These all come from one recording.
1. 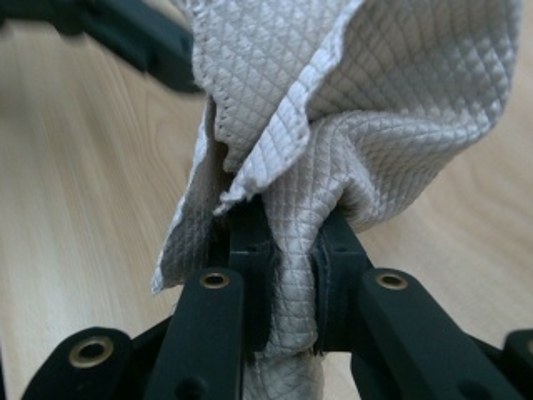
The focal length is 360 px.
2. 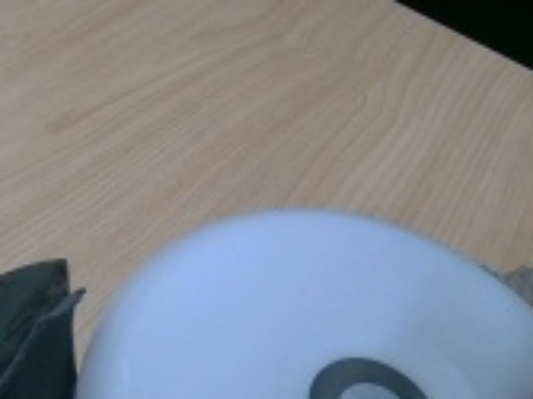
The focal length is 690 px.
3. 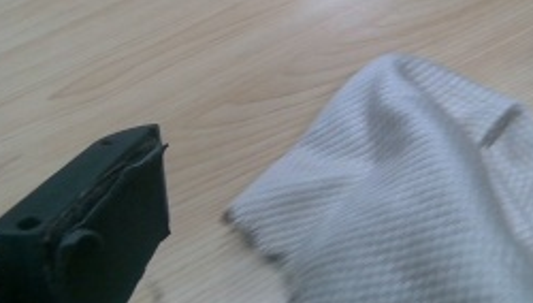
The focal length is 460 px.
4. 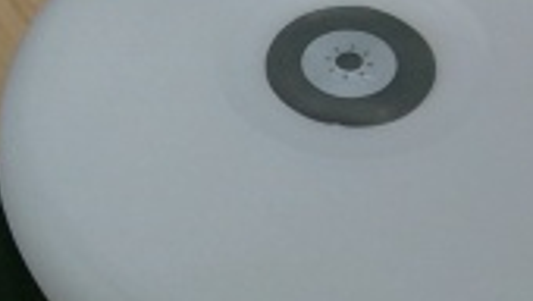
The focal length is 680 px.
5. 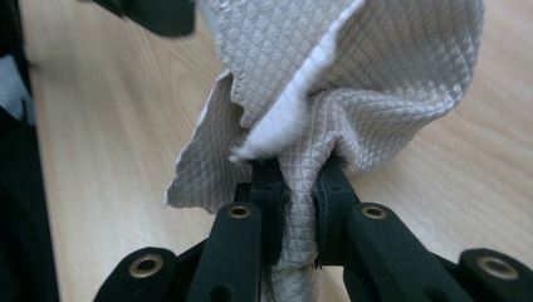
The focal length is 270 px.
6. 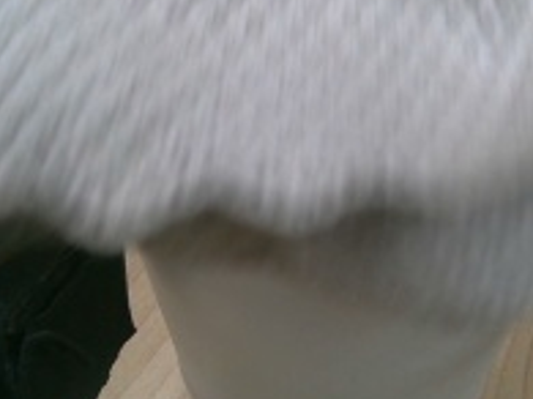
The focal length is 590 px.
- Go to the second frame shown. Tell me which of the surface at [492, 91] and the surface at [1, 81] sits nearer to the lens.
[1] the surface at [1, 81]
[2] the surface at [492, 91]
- [1]
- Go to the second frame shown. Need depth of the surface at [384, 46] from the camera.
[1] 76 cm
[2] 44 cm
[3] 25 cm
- [2]
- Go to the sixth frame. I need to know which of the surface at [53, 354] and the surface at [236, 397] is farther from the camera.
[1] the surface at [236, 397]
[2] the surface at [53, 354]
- [1]
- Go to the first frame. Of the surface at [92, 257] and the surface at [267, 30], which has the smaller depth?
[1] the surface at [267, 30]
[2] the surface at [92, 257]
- [1]
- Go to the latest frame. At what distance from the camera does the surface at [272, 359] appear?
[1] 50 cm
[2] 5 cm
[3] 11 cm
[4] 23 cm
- [3]
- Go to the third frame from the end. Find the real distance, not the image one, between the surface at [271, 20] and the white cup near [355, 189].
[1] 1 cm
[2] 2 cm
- [2]
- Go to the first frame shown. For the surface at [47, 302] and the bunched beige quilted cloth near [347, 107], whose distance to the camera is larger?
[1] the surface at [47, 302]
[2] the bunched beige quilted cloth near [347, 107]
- [1]
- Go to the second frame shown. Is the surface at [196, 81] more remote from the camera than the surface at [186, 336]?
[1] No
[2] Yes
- [2]
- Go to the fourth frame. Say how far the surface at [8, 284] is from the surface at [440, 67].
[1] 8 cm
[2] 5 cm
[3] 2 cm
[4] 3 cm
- [2]
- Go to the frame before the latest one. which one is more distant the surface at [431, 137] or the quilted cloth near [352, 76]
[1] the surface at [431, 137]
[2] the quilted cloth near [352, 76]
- [1]
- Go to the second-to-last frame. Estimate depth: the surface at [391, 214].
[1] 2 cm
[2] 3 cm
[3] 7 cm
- [3]
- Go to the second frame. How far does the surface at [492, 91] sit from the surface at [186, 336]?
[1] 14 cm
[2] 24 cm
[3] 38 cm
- [3]
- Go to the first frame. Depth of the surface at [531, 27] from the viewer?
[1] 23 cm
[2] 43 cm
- [1]
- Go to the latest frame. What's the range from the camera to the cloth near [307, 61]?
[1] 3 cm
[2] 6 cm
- [2]
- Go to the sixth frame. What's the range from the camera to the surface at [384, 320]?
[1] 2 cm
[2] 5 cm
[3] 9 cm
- [3]
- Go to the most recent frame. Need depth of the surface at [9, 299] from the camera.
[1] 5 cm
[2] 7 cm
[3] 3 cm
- [2]
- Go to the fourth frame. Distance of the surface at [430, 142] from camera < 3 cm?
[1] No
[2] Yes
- [1]
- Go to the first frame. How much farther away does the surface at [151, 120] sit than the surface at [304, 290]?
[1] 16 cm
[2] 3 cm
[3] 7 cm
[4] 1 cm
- [1]
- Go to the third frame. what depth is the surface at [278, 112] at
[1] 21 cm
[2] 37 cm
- [1]
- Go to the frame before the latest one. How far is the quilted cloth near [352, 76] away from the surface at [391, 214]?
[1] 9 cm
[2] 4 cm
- [2]
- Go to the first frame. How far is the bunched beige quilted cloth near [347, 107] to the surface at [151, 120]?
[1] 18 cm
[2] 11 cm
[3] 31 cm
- [1]
